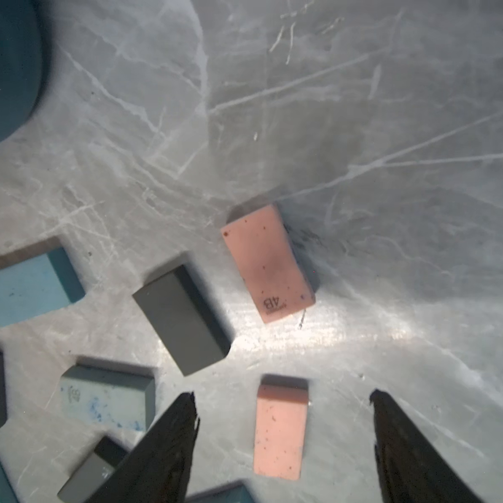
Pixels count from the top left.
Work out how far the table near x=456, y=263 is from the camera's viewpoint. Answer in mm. 121 millimeters.
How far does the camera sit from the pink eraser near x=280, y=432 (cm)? 13.9 centimeters.
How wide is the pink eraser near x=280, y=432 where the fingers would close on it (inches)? 1.0 inches.
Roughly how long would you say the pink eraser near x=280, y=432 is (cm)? 4.9 centimeters.
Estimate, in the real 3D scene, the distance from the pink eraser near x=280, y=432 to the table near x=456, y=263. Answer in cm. 11.0 centimeters.
